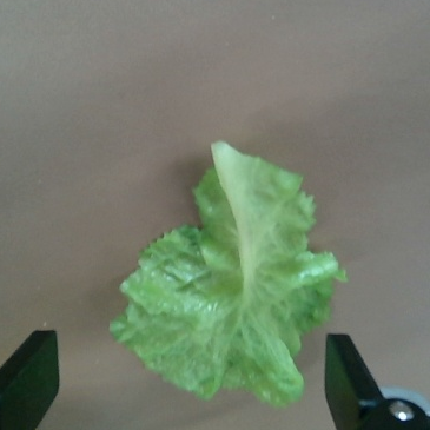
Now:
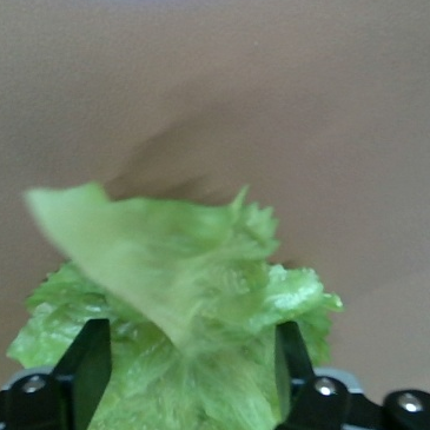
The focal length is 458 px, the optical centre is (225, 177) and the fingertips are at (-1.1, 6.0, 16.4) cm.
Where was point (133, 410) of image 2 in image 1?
[192, 346]
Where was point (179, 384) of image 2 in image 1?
[231, 328]
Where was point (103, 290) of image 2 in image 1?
[207, 236]
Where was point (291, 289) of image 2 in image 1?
[316, 263]
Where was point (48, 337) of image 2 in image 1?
[149, 281]
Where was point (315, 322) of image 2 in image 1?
[322, 290]
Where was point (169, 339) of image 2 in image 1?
[242, 281]
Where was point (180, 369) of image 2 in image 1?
[237, 313]
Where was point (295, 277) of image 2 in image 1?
[319, 258]
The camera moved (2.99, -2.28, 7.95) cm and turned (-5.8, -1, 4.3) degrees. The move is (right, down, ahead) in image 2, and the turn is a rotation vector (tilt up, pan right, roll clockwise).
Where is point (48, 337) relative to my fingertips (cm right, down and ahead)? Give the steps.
In image 1: (149, 281)
Lens distortion: small
With the camera's turn undone = (149, 281) rotated by (5.8, 1, -4.3) degrees = (165, 238)
Disparity in x = 165 − 48 = 117 px
Pixels from centre = 165 − 225 = -60 px
Depth = (focal length × move right − pixels from centre × move ahead) / disparity = (458 × 2.99 − (-60) × 7.95) / 117 = (1369.42 − (-477)) / 117 = 1846.42 / 117 = 15.8 cm
Right of the camera = (x − centre x) × depth / focal length = (48 − 225) × 15.8 / 458 = -6.1 cm
Down from the camera = (y − centre y) × depth / focal length = (337 − 177) × 15.8 / 458 = 5.5 cm
Offset = (right, down, depth) − fingertips = (-6.1, 5.5, 15.8) − (-1.1, 6.0, 16.4) = (-5.0, -0.5, -0.6) cm
Between the fingers? no
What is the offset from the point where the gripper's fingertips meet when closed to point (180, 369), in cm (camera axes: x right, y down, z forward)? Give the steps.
In image 1: (237, 313)
Lens distortion: small
With the camera's turn undone = (237, 313) rotated by (5.8, 1, -4.3) degrees = (253, 262)
Disparity in y = 262 − 369 = -107 px
Pixels from centre = 262 − 177 = 85 px
Depth = (focal length × move down − pixels from centre × move ahead) / disparity = (458 × (-2.28) − 85 × 7.95) / (-107) = (-1044.24 − 675.75) / (-107) = -1719.99 / (-107) = 16.1 cm
Right of the camera = (x − centre x) × depth / focal length = (180 − 225) × 16.1 / 458 = -1.6 cm
Down from the camera = (y − centre y) × depth / focal length = (369 − 177) × 16.1 / 458 = 6.7 cm
Offset = (right, down, depth) − fingertips = (-1.6, 6.7, 16.1) − (-1.1, 6.0, 16.4) = (-0.5, 0.7, -0.3) cm
Between the fingers? yes
